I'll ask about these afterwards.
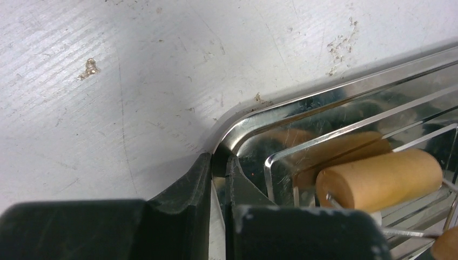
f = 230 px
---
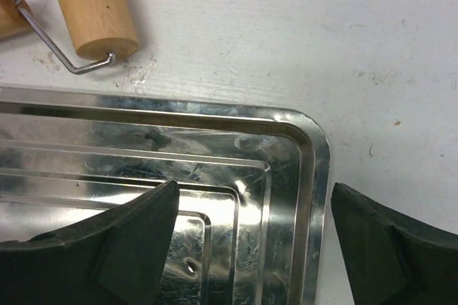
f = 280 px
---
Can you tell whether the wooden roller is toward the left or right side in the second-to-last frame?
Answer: Right
